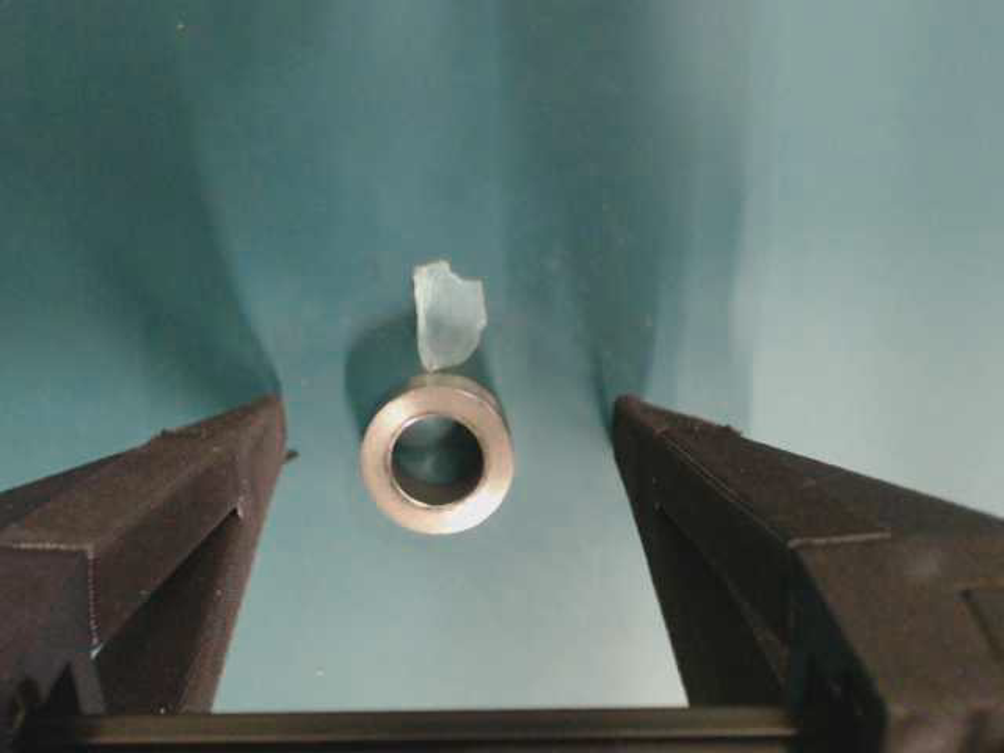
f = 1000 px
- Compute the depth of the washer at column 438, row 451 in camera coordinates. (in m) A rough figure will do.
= 0.16
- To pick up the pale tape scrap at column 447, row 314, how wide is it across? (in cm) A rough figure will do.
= 1
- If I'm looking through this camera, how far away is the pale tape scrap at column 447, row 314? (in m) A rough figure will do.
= 0.16
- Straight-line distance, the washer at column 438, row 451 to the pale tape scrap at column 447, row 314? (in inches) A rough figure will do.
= 1
